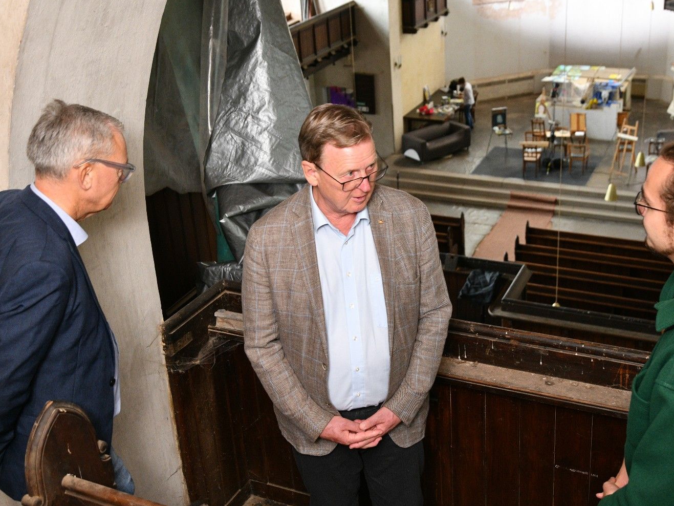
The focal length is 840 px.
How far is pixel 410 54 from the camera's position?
1313 centimetres

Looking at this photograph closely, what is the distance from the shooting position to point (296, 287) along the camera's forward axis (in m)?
2.08

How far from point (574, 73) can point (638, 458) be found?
12.9 meters

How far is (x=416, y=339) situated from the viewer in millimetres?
2178

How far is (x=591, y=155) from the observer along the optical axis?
492 inches

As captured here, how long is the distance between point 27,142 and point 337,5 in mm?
10649

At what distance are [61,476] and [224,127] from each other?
1.61 meters

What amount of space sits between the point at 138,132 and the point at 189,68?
31.3 inches

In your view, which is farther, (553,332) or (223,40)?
(553,332)

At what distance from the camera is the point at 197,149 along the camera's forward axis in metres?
3.12

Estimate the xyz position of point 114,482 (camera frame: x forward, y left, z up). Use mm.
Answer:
(1837, 474, -490)

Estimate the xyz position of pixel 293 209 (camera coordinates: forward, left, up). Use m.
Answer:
(2.09, 0.11, 0.11)

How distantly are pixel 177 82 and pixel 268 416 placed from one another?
1.23 meters

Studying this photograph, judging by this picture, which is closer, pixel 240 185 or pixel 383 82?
pixel 240 185

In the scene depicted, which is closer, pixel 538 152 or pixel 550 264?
pixel 550 264

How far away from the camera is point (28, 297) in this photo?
1.72 meters

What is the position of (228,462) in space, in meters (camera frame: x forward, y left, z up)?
(2.92, 0.37, -0.72)

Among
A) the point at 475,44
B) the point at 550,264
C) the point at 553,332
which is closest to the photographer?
the point at 553,332

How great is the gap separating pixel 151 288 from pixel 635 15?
44.4 ft

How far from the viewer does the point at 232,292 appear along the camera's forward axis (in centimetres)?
276

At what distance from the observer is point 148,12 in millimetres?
2188

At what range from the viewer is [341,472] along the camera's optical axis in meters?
2.25

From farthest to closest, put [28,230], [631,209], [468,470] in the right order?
[631,209] > [468,470] > [28,230]
